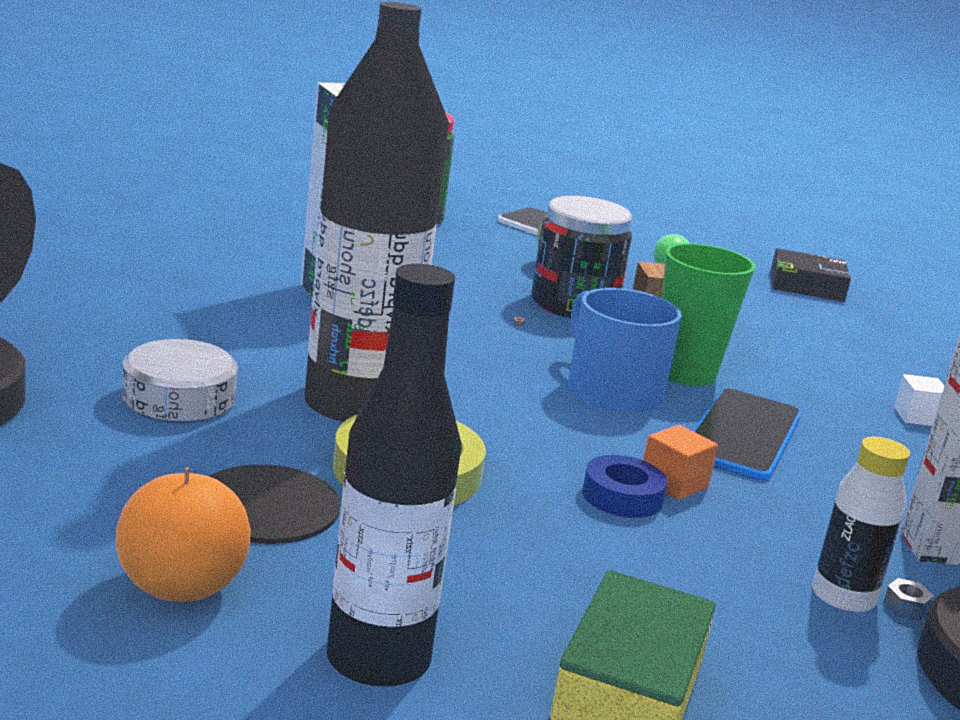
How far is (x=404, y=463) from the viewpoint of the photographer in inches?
25.91

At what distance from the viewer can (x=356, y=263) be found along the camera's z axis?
3.120 ft

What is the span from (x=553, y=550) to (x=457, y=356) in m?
0.318

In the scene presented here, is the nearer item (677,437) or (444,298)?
(444,298)

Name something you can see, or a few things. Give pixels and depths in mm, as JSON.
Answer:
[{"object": "box", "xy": [810, 275], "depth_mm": 1427}]

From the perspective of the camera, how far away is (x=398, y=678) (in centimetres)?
71.3

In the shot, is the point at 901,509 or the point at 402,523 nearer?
the point at 402,523

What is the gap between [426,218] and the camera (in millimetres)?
956

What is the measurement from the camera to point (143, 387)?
3.122 feet

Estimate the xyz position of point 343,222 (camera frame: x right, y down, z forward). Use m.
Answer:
(-0.099, -0.100, 0.944)

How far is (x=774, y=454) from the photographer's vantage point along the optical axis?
1.031 meters

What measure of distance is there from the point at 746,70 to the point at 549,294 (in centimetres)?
170.1

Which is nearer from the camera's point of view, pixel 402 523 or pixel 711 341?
pixel 402 523

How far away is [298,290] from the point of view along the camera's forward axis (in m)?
1.246

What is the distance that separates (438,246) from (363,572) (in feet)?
2.539

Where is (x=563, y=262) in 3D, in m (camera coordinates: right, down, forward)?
(0.080, -0.094, 1.250)

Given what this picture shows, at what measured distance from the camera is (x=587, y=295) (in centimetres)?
110.7

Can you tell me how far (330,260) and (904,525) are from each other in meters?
0.464
